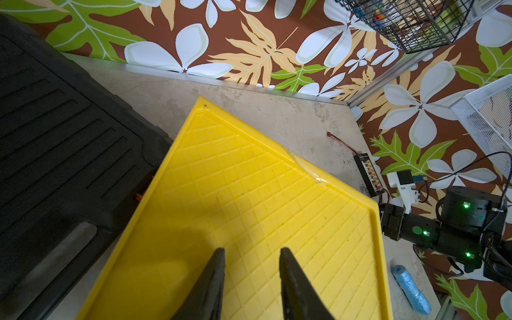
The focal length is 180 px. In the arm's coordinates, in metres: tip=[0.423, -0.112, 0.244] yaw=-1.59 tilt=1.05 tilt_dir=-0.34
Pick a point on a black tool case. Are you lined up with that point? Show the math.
Black tool case: pixel (55, 138)
Where the gripper would land if lowered straight down: (244, 258)
Offset right in the image ≈ -0.164 m
Offset up in the image ≈ 0.108 m
Image right, in the arm's axes = (cos(yaw), sin(yaw)) = (cos(-1.59), sin(-1.59)) = (-0.019, -1.000)
Image up, in the arm's axes = (-sin(yaw), cos(yaw)) = (1.000, -0.019)
Move = offset right × image right + offset up × image up = -0.164 × (-0.019, -1.000) + 0.108 × (1.000, -0.019) = (0.111, 0.162) m
Target = tip + move = (0.423, -0.112) + (0.111, 0.162) = (0.534, 0.050) m
Length of the move = √(0.111² + 0.162²) = 0.196 m
Lined up (within 0.02 m)? 0.196 ≥ 0.02, so no
